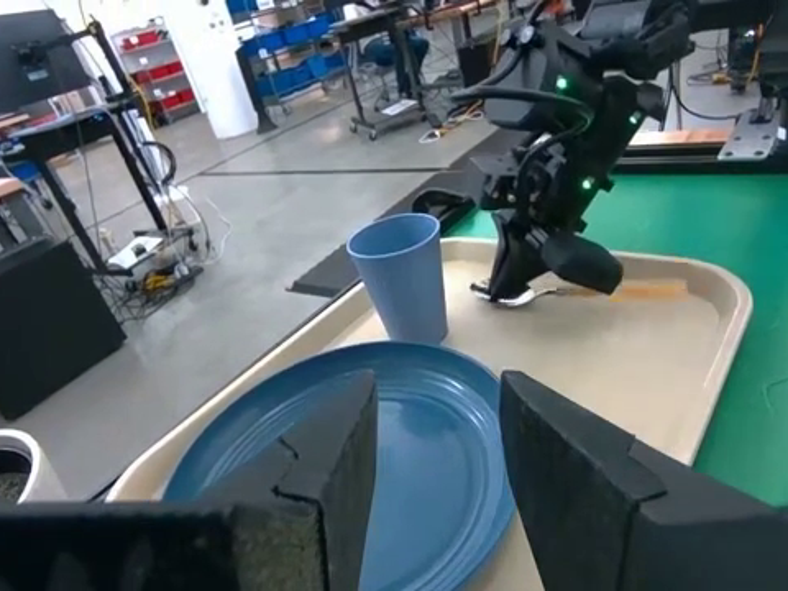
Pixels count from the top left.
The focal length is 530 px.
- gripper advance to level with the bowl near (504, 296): 39.0 cm
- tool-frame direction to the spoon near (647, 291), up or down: down
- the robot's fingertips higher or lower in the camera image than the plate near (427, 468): higher
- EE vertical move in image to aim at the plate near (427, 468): down
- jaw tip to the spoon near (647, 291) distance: 43.9 cm
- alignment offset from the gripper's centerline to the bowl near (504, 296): right by 9.9 cm and down by 11.7 cm
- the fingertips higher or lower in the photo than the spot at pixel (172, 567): higher
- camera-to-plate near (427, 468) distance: 36.7 cm
